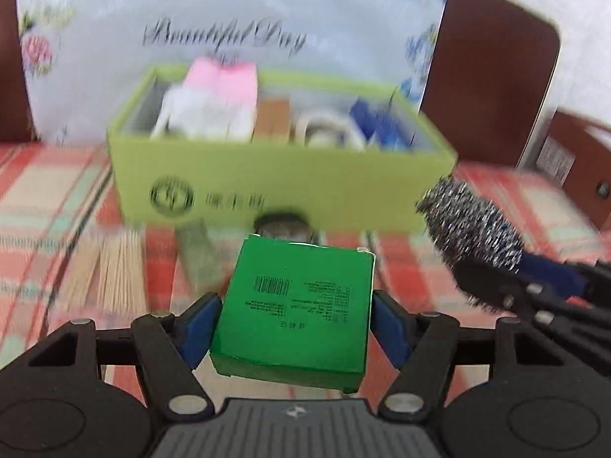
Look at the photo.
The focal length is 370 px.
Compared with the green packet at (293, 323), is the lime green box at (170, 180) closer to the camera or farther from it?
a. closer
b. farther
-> b. farther
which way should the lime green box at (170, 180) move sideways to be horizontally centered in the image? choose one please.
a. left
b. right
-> b. right
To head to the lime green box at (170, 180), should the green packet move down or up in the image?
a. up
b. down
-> a. up
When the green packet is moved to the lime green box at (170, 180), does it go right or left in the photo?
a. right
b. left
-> b. left
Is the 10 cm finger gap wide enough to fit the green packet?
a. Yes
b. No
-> a. Yes
